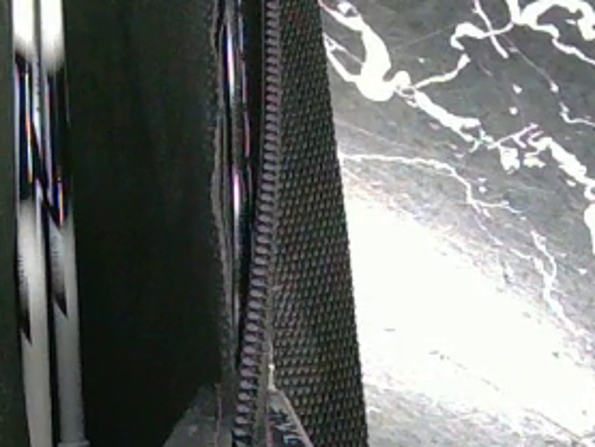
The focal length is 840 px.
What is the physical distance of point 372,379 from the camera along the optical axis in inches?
12.27

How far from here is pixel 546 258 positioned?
32.3 centimetres

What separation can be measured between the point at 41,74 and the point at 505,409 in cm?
20.7

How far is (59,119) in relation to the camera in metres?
0.22

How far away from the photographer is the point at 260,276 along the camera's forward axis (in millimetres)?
138

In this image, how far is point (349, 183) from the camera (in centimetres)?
31.4

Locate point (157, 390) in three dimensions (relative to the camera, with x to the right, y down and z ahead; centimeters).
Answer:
(-3.3, 4.0, 19.5)

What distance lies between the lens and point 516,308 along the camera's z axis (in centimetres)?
32.1

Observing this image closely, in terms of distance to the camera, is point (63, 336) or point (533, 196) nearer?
point (63, 336)

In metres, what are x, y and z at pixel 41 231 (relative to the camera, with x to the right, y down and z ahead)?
(-0.065, 0.002, 0.211)

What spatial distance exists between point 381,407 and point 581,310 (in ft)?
0.28

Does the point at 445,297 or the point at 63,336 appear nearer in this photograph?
the point at 63,336

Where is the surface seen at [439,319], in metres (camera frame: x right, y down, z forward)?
(0.053, 0.036, 0.316)

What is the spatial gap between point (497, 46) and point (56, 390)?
21.1 centimetres

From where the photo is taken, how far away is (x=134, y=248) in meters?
0.20

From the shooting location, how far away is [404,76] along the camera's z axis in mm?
320

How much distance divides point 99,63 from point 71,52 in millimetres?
13

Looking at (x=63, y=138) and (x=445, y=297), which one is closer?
(x=63, y=138)

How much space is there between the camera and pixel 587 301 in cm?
32.4

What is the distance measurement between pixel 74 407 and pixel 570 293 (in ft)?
0.66

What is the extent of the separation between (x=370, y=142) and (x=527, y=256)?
7.4 cm
